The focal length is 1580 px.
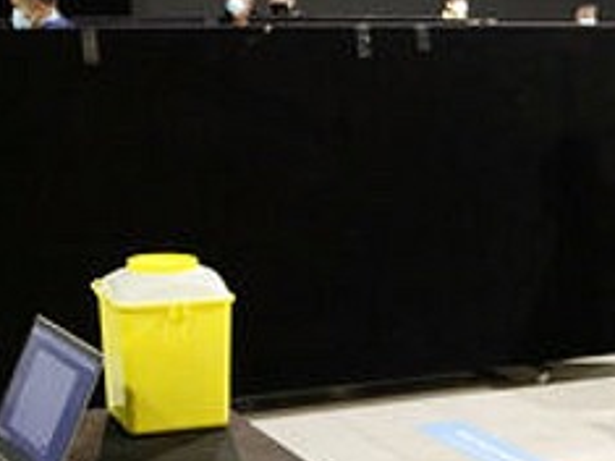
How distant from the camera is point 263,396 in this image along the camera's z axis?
6002 mm

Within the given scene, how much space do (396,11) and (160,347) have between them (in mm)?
13352

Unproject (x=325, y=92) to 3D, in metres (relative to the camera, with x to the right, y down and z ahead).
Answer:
(0.07, -0.51, 5.93)

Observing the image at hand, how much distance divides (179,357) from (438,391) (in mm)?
3271

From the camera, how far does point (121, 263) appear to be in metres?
5.63

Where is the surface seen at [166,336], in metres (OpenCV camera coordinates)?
(-0.27, 0.20, 3.03)

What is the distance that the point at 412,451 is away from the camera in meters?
5.43

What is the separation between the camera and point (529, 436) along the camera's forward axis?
18.4ft

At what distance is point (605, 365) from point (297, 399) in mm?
1378

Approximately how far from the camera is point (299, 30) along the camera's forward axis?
19.3 ft

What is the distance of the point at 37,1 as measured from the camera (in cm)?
775

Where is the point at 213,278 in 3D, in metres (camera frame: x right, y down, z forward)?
(-0.19, 0.10, 3.15)

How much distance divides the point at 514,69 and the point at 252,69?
1090 mm

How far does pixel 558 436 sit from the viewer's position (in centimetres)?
561

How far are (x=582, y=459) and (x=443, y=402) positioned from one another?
860mm

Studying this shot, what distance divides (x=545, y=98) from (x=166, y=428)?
11.5 ft

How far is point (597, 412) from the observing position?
19.4ft

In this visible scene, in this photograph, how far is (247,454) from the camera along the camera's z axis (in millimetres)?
2963
